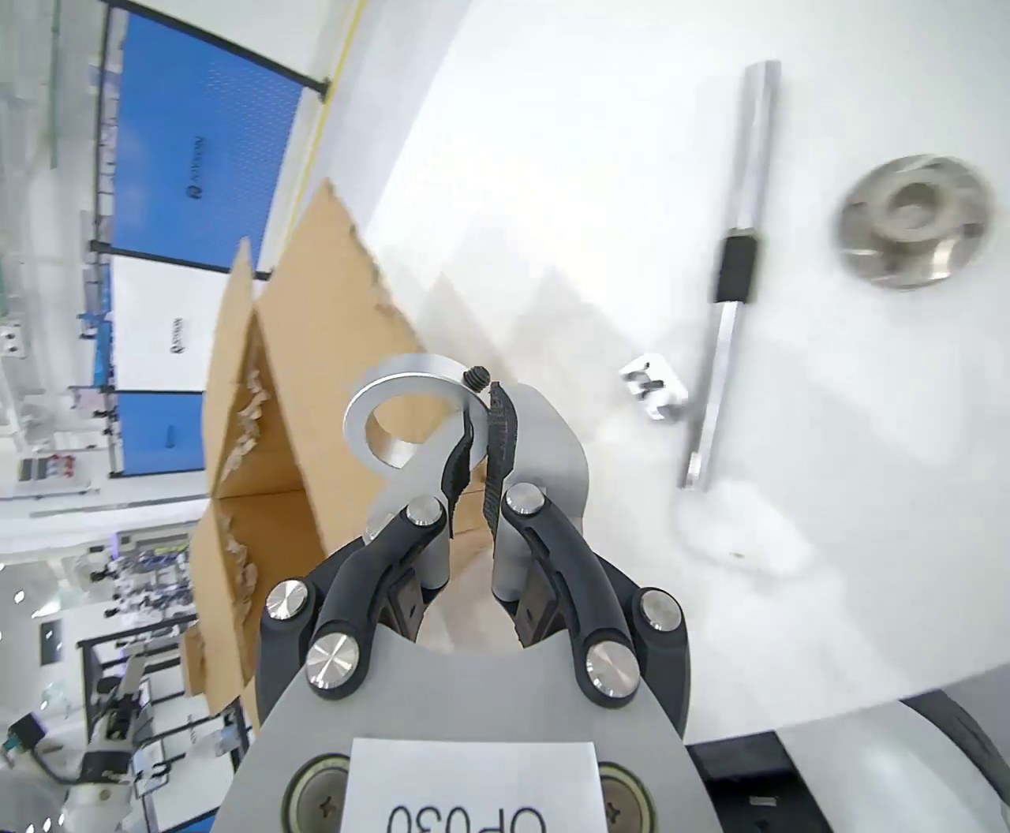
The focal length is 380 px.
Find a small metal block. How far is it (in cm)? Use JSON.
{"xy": [652, 386], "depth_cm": 22.8}
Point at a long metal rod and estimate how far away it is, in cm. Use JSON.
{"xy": [730, 269], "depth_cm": 18.2}
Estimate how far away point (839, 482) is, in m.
0.162
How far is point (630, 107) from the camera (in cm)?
23.5
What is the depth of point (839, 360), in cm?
16.1
